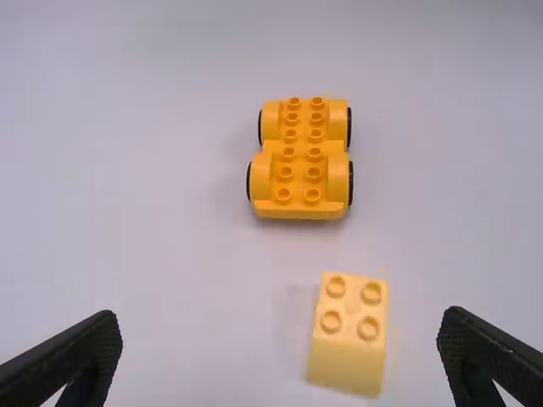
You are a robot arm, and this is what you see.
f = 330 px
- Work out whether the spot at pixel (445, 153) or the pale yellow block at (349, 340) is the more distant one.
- The spot at pixel (445, 153)
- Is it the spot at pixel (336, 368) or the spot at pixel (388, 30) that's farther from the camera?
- The spot at pixel (388, 30)
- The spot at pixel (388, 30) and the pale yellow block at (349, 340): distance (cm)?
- 29.0 centimeters
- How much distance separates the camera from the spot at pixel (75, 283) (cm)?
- 19.3 centimeters
